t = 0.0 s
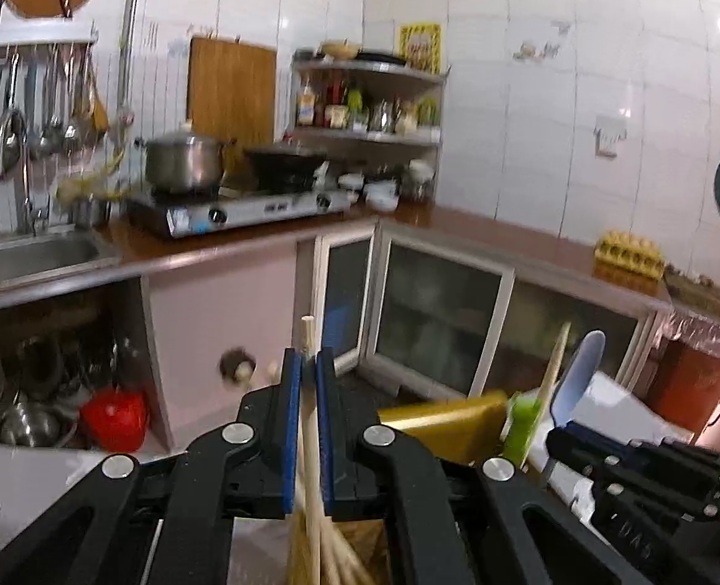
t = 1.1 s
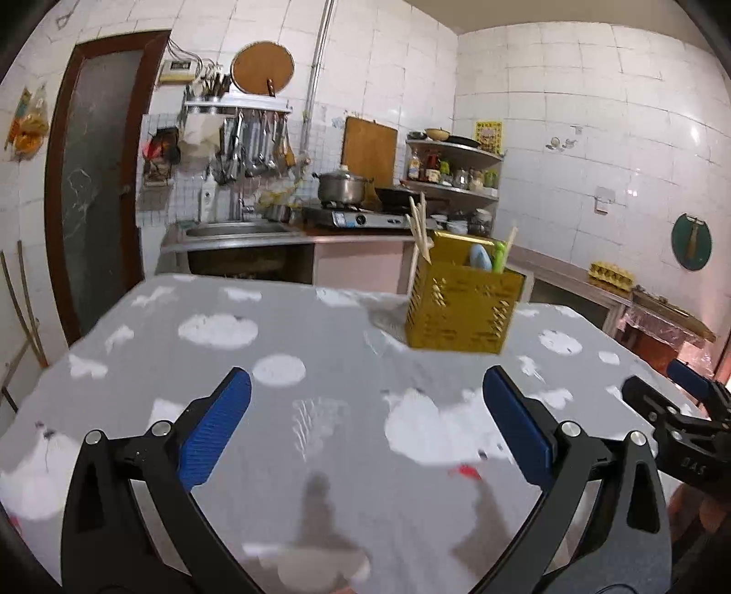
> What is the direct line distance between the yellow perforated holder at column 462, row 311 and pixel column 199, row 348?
Straight line: 14.2 inches.
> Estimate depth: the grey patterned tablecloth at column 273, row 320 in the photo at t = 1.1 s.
Looks like 16.5 inches.
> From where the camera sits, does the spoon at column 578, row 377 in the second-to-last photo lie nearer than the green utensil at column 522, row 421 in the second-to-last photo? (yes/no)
yes
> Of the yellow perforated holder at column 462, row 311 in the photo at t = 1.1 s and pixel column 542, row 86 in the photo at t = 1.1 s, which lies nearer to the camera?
Going with the yellow perforated holder at column 462, row 311 in the photo at t = 1.1 s.
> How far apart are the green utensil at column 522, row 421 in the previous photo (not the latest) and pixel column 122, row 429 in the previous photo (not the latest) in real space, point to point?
I'd say 42.4 inches.
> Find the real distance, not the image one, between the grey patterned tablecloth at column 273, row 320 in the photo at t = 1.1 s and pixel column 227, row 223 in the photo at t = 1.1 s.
roughly 41.9 inches
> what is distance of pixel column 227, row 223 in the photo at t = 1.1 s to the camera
I'd estimate 49.3 inches.
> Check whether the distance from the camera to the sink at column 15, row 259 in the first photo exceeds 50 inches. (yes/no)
no
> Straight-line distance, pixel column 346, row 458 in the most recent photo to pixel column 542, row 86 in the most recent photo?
Best guess: 95.5 inches.
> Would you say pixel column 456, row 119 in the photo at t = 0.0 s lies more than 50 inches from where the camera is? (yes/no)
yes
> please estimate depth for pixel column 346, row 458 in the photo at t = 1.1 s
About 8.3 inches.
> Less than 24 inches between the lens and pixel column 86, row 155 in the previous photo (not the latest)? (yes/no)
no
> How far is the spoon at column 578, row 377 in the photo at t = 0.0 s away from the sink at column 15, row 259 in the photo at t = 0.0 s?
Roughly 43.9 inches in a straight line.
